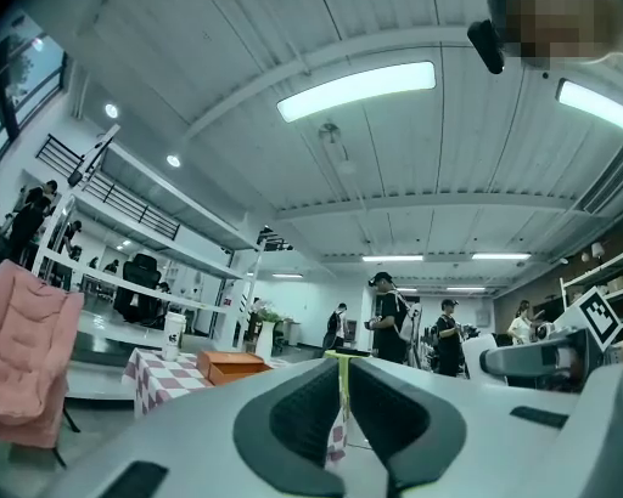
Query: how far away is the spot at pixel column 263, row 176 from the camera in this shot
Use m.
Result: Roughly 2.658 m.
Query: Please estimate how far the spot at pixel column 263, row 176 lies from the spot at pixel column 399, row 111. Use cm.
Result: Just about 195.9 cm.
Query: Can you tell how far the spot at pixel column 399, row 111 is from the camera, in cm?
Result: It's roughly 140.4 cm from the lens.
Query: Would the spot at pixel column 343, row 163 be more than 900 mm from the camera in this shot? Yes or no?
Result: yes
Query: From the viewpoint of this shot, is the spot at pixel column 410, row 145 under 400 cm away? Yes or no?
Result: yes
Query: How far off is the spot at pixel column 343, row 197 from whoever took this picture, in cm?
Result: Somewhere near 272.5 cm.
